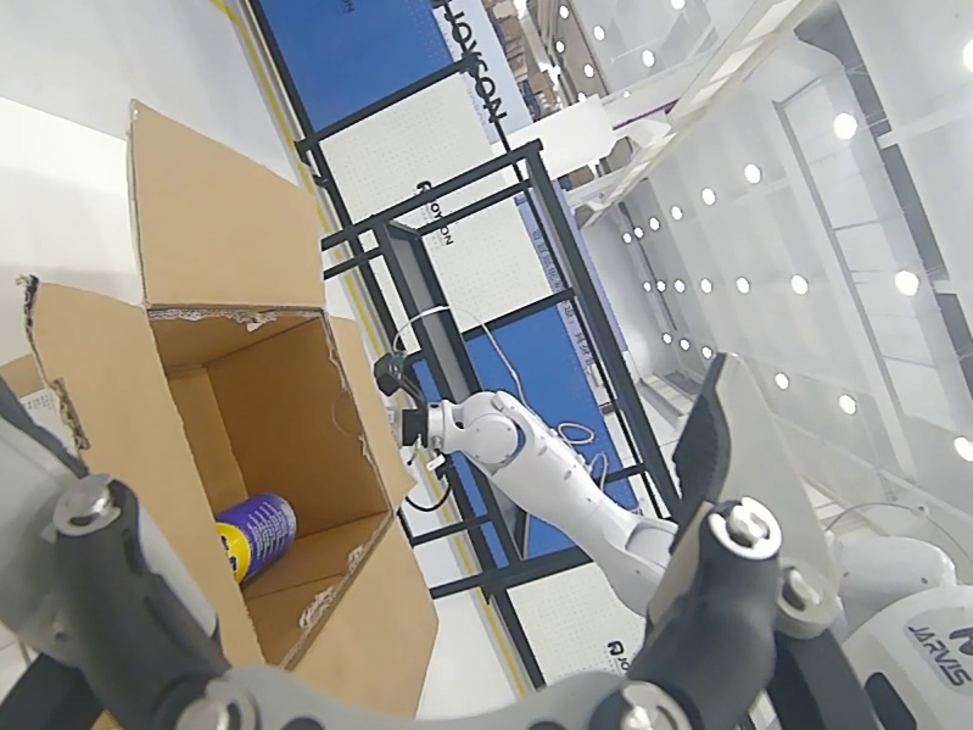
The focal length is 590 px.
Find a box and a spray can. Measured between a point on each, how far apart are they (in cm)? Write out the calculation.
Box: at (214, 391), depth ≈ 65.0 cm
Spray can: at (258, 529), depth ≈ 52.9 cm
Gap across the image ≈ 14.2 cm
Depth gap = 65.0 - 52.9 = 12.1 cm
Total distance = sqrt(gap across the image^2 + depth gap^2) = sqrt(14.2^2 + 12.1^2) = 18.7 cm
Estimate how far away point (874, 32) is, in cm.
422.9
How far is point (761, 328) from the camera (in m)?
6.034
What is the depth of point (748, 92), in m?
5.119
